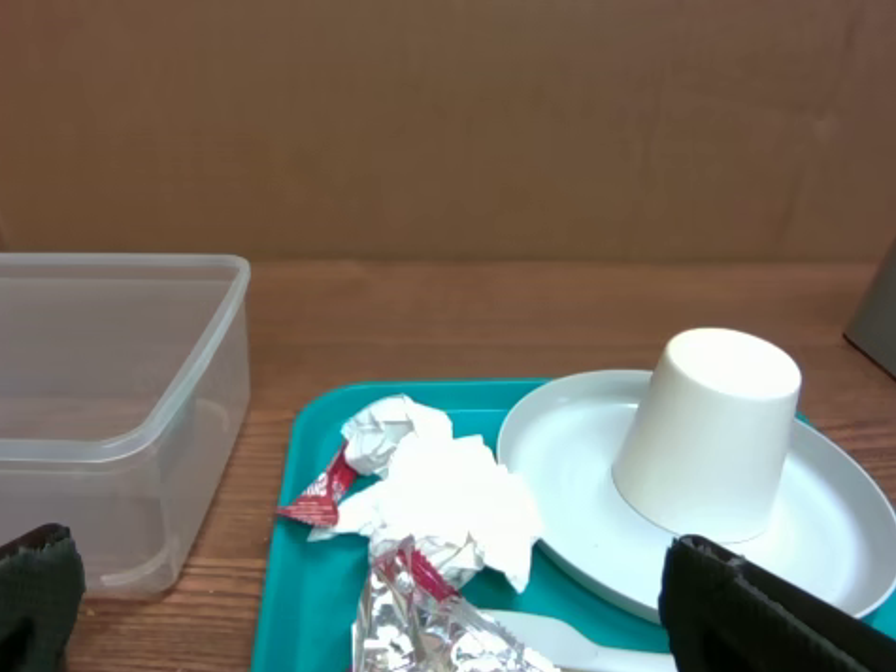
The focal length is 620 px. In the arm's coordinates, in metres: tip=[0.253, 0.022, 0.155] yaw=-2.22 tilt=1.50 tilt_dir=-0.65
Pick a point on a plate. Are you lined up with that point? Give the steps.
Plate: at (830, 544)
Spot straight below the gripper: below the image
Error right in the image: about 0.219 m
Error up in the image: about 0.138 m
Image right, in the arm's axes = (cos(yaw), sin(yaw)) = (cos(-2.22), sin(-2.22)) = (-0.605, -0.797)
Image up, in the arm's axes = (-sin(yaw), cos(yaw)) = (0.797, -0.605)
Move = error right * image right + error up * image up = 0.219 * (-0.605, -0.797) + 0.138 * (0.797, -0.605) = (-0.023, -0.258) m
Goal = tip + move = (0.253, 0.022) + (-0.023, -0.258) = (0.230, -0.236) m
Length of the move = sqrt((-0.023)^2 + (-0.258)^2) = 0.259 m
Lined up (within 0.02 m)? 0.259 >= 0.02, so no
